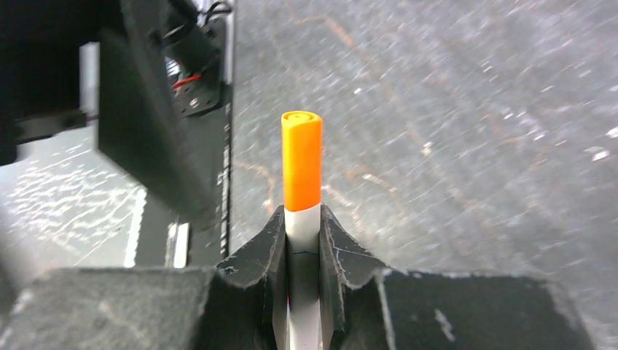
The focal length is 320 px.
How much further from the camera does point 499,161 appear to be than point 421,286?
236 mm more distance.
